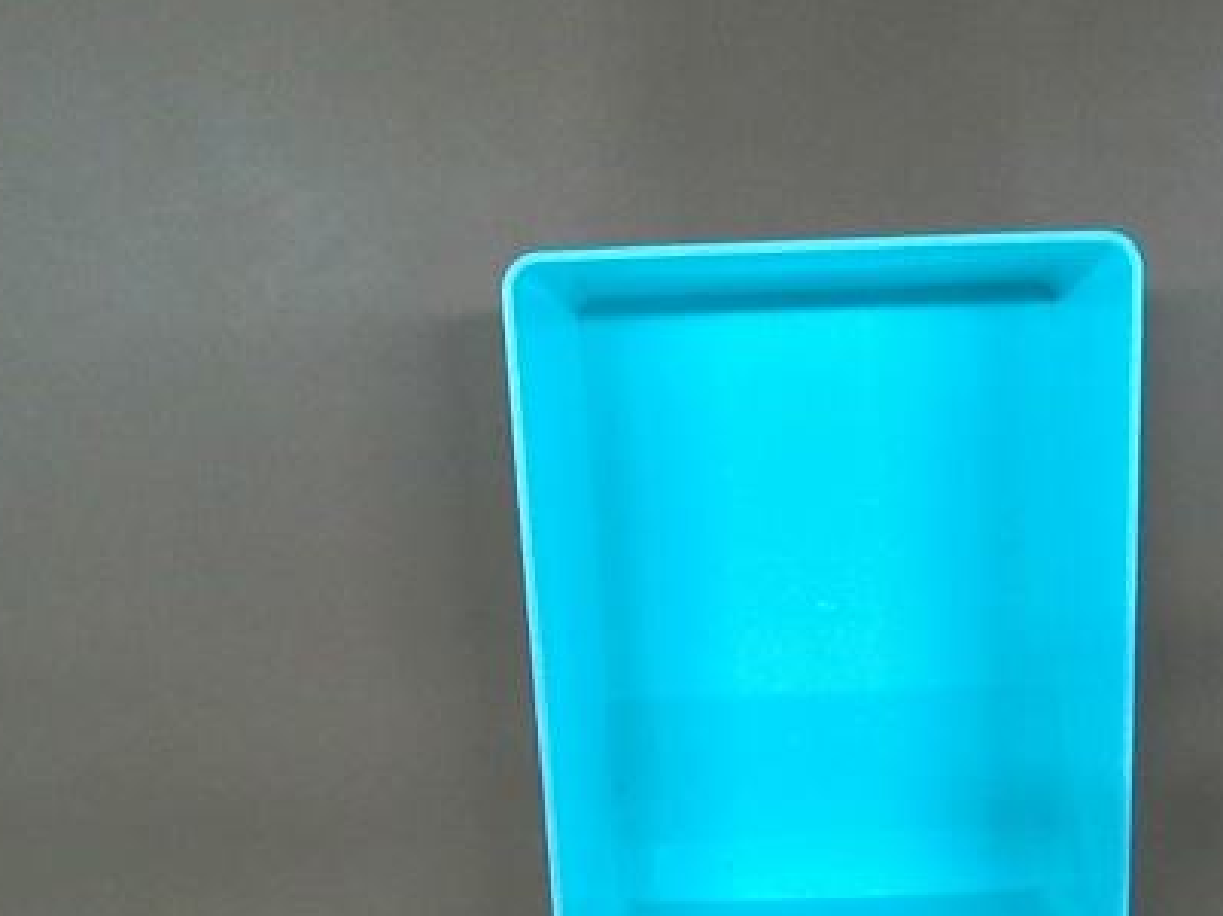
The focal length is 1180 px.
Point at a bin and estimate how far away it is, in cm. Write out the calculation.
Pixel: (549, 667)
Endpoints: (529, 642), (1134, 621)
Apparent size = √((1134 − 529)² + (642 − 621)²) = 605 px
Physical size ≈ 23.6 cm
Depth = focal length × physical size ÷ apparent size = 1180 × 23.6 ÷ 605 = 46.0 cm
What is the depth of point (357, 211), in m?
0.533
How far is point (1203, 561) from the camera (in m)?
0.558
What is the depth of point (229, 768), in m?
0.581
